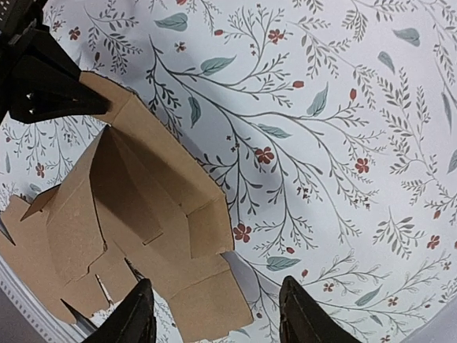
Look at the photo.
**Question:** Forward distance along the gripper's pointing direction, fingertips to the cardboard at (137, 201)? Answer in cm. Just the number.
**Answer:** 14.7

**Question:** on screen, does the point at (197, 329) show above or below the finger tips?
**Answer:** below

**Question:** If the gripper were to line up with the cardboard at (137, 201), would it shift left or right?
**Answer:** left

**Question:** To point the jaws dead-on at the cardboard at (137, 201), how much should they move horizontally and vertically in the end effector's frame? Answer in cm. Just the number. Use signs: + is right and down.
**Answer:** (-7.4, 6.2)

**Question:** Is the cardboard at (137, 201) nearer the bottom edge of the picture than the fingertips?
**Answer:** no

